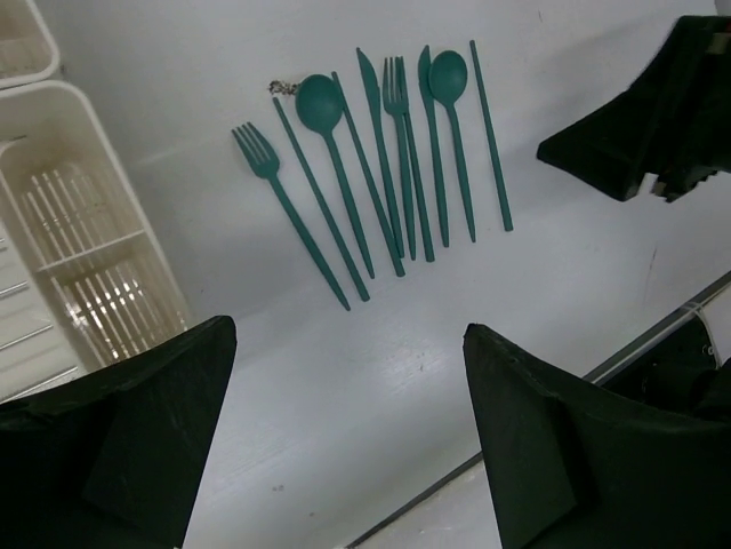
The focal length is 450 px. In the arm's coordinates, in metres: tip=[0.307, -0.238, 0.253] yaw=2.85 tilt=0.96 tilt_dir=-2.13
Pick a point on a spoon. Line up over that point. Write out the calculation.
Spoon: at (448, 73)
Where the gripper would land: (258, 306)
Error right in the image ≈ 0.167 m
Error up in the image ≈ 0.215 m
Image right, in the arm's axes = (cos(yaw), sin(yaw)) = (cos(2.85), sin(2.85)) = (-0.958, 0.287)
Image up, in the arm's axes = (-sin(yaw), cos(yaw)) = (-0.287, -0.958)
Move = error right · image right + error up · image up = 0.167 · (-0.958, 0.287) + 0.215 · (-0.287, -0.958) = (-0.222, -0.158) m
Target = tip + move = (0.307, -0.238) + (-0.222, -0.158) = (0.085, -0.396) m
Distance to move = √((-0.222)² + (-0.158)²) = 0.272 m
Already lined up (within 0.02 m)? 0.272 ≥ 0.02, so no
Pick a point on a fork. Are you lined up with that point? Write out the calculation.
Fork: at (259, 154)
Where the gripper would land: (258, 306)
Error right in the image ≈ -0.003 m
Error up in the image ≈ 0.122 m
Image right, in the arm's axes = (cos(yaw), sin(yaw)) = (cos(2.85), sin(2.85)) = (-0.958, 0.287)
Image up, in the arm's axes = (-sin(yaw), cos(yaw)) = (-0.287, -0.958)
Move = error right · image right + error up · image up = -0.003 · (-0.958, 0.287) + 0.122 · (-0.287, -0.958) = (-0.032, -0.118) m
Target = tip + move = (0.307, -0.238) + (-0.032, -0.118) = (0.275, -0.356) m
Distance to move = √((-0.032)² + (-0.118)²) = 0.122 m
Lined up (within 0.02 m)? 0.122 ≥ 0.02, so no
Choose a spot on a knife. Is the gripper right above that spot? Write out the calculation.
Knife: at (367, 69)
Where the gripper would land: (258, 306)
Error right in the image ≈ 0.090 m
Error up in the image ≈ 0.211 m
Image right, in the arm's axes = (cos(yaw), sin(yaw)) = (cos(2.85), sin(2.85)) = (-0.958, 0.287)
Image up, in the arm's axes = (-sin(yaw), cos(yaw)) = (-0.287, -0.958)
Move = error right · image right + error up · image up = 0.090 · (-0.958, 0.287) + 0.211 · (-0.287, -0.958) = (-0.147, -0.176) m
Target = tip + move = (0.307, -0.238) + (-0.147, -0.176) = (0.160, -0.414) m
Distance to move = √((-0.147)² + (-0.176)²) = 0.229 m
Lined up (within 0.02 m)? 0.229 ≥ 0.02, so no
